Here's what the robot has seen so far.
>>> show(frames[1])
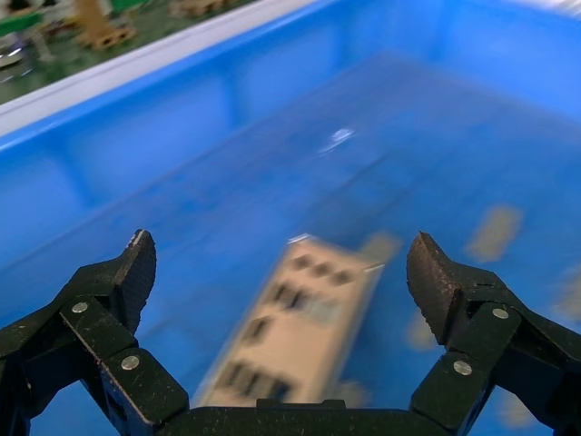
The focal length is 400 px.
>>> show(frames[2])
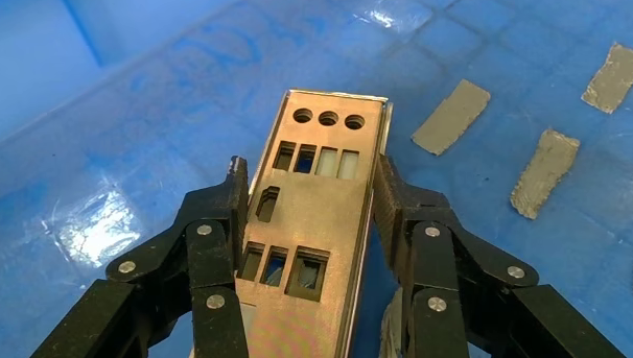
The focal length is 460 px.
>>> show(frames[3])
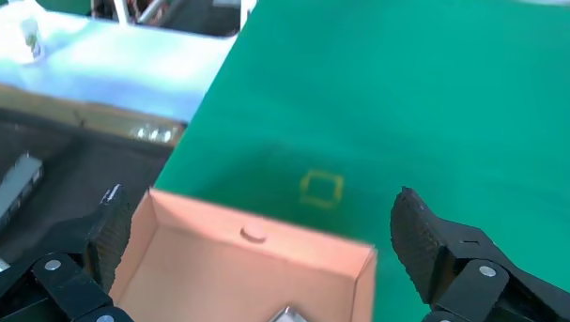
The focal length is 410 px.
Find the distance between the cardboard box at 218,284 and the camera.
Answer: 304 millimeters.
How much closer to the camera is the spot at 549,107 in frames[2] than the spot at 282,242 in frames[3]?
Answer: 79 millimeters.
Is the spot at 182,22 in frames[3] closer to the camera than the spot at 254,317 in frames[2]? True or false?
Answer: False.
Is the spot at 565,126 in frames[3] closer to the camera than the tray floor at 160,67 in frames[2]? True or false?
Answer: False.
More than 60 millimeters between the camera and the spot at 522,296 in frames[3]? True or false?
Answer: True.
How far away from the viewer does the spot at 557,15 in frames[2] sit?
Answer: 267 millimeters.
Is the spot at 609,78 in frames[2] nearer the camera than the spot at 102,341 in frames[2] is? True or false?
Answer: False.
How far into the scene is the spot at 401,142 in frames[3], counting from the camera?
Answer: 420 millimeters.
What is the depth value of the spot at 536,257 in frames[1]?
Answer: 261 millimeters.
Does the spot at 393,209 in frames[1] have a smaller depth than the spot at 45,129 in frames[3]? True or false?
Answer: True.
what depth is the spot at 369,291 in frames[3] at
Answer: 275 millimeters.
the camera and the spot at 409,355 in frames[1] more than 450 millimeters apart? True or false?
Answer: False.
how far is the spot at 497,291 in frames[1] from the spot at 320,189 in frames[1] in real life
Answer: 196 millimeters.
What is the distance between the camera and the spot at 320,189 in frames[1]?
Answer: 313 millimeters.
